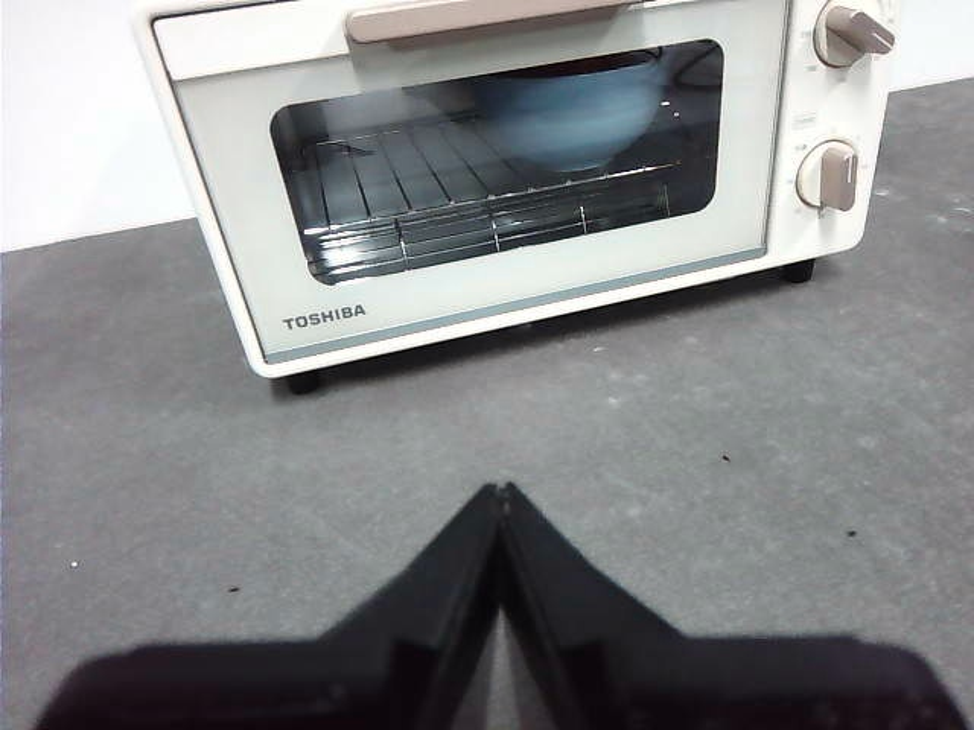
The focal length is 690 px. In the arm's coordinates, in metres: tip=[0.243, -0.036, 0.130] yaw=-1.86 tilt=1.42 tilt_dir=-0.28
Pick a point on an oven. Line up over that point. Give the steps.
Oven: pixel (229, 198)
Going straight down, the gripper lands: below the image
Error right in the image: about -0.125 m
Error up in the image: about 0.228 m
Image right, in the arm's axes = (cos(yaw), sin(yaw)) = (cos(-1.86), sin(-1.86)) = (-0.285, -0.958)
Image up, in the arm's axes = (-sin(yaw), cos(yaw)) = (0.958, -0.285)
Move = error right * image right + error up * image up = -0.125 * (-0.285, -0.958) + 0.228 * (0.958, -0.285) = (0.254, 0.055) m
Goal = tip + move = (0.243, -0.036) + (0.254, 0.055) = (0.497, 0.019) m
Distance to move = sqrt(0.254^2 + 0.055^2) = 0.260 m
Already lined up (within 0.02 m)? 0.260 >= 0.02, so no
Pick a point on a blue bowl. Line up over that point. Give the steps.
Blue bowl: pixel (571, 114)
Going straight down, the gripper lands: below the image
Error right in the image: about 0.039 m
Error up in the image: about 0.267 m
Image right, in the arm's axes = (cos(yaw), sin(yaw)) = (cos(-1.86), sin(-1.86)) = (-0.285, -0.958)
Image up, in the arm's axes = (-sin(yaw), cos(yaw)) = (0.958, -0.285)
Move = error right * image right + error up * image up = 0.039 * (-0.285, -0.958) + 0.267 * (0.958, -0.285) = (0.245, -0.113) m
Goal = tip + move = (0.243, -0.036) + (0.245, -0.113) = (0.488, -0.149) m
Distance to move = sqrt(0.245^2 + (-0.113)^2) = 0.270 m
Already lined up (within 0.02 m)? 0.270 >= 0.02, so no
